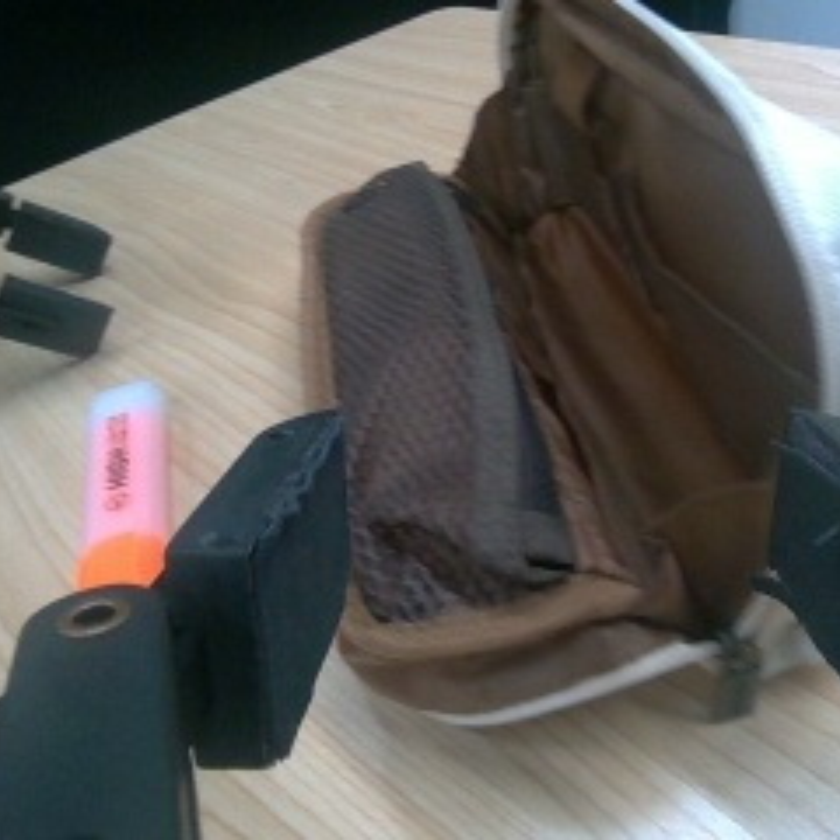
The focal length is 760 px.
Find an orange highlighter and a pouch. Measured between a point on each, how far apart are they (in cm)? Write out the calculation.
Orange highlighter: pixel (124, 558), depth ≈ 20.8 cm
Pouch: pixel (551, 306), depth ≈ 28.2 cm
Offset across the image ≈ 14.6 cm
Depth offset = 28.2 - 20.8 = 7.4 cm
Distance = √(offset across the image² + depth offset²) = √(14.6² + 7.4²) = 16.4 cm
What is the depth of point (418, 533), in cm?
15.7
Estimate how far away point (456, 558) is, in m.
0.15
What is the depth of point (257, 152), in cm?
46.3
